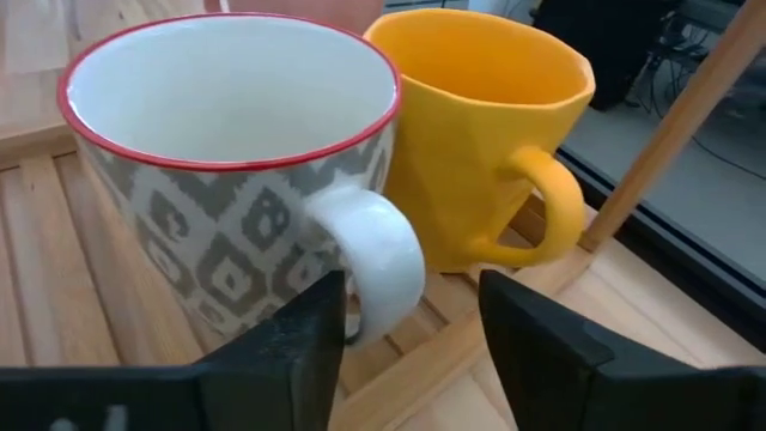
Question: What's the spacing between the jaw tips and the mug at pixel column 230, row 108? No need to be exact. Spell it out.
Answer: Four inches.

